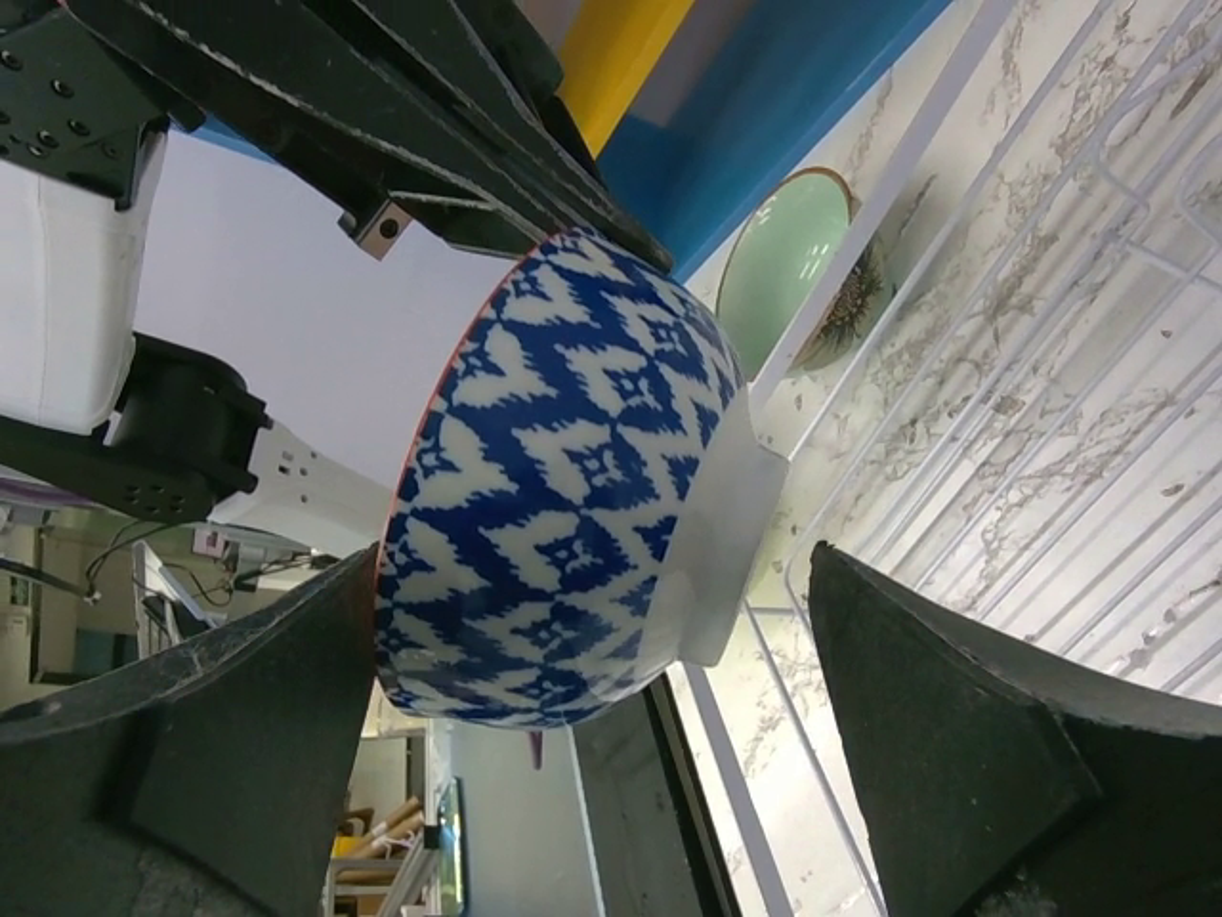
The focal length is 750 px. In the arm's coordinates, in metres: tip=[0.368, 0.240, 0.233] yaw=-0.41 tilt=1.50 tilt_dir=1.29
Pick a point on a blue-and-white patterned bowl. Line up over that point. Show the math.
Blue-and-white patterned bowl: at (592, 486)
Spot straight below the gripper: (1209, 693)
Error right in the image ~ 0.027 m (as if seen from straight overhead; perspective puts the point's pixel left of the landing spot)
Error up in the image ~ 0.001 m
Image right, in the arm's axes = (cos(yaw), sin(yaw)) = (cos(-0.41), sin(-0.41)) = (0.917, -0.399)
Image up, in the arm's axes = (-sin(yaw), cos(yaw)) = (0.399, 0.917)
Move = error right * image right + error up * image up = 0.027 * (0.917, -0.399) + 0.001 * (0.399, 0.917) = (0.025, -0.010) m
New position = tip + move = (0.368, 0.240) + (0.025, -0.010) = (0.393, 0.230) m
Length of the move = sqrt(0.025**2 + (-0.010)**2) = 0.027 m
Lined up before moving (within 0.02 m)? 0.027 >= 0.02, so no
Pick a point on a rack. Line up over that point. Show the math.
Rack: at (1079, 476)
Spot straight below the gripper: (1209, 693)
Error right in the image ~ -0.011 m
Error up in the image ~ 0.088 m
Image right, in the arm's axes = (cos(yaw), sin(yaw)) = (cos(-0.41), sin(-0.41)) = (0.917, -0.399)
Image up, in the arm's axes = (-sin(yaw), cos(yaw)) = (0.399, 0.917)
Move = error right * image right + error up * image up = -0.011 * (0.917, -0.399) + 0.088 * (0.399, 0.917) = (0.025, 0.085) m
New position = tip + move = (0.368, 0.240) + (0.025, 0.085) = (0.393, 0.325) m
Length of the move = sqrt(0.025**2 + 0.085**2) = 0.089 m
Lined up before moving (within 0.02 m)? 0.089 >= 0.02, so no
